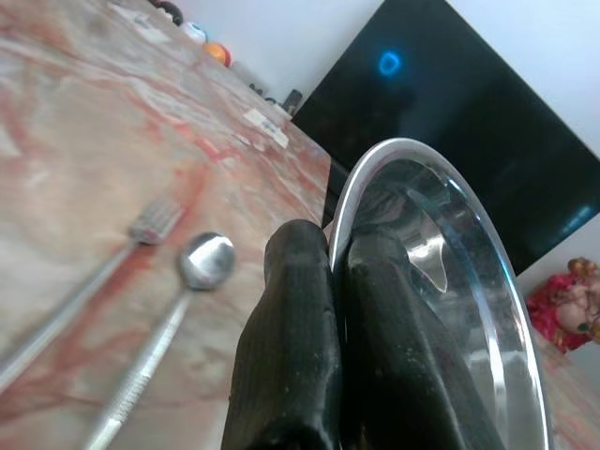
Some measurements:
- Looking at this photo, what's the depth of the spot at pixel (94,348)? Reply in plain English.
- Somewhere near 204 mm.
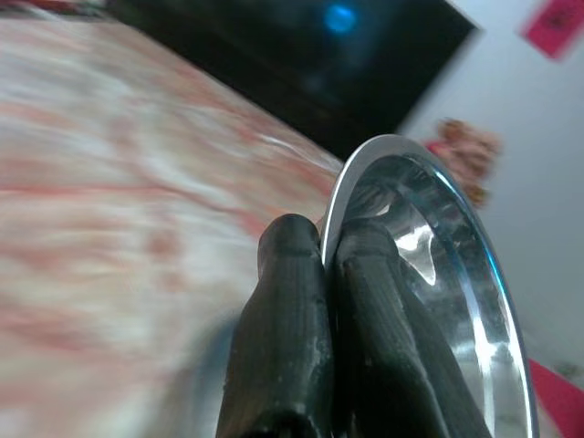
- Looking at this photo, what's the depth of the spot at pixel (123,301)? Reply in plain English.
- Somewhere near 252 mm.
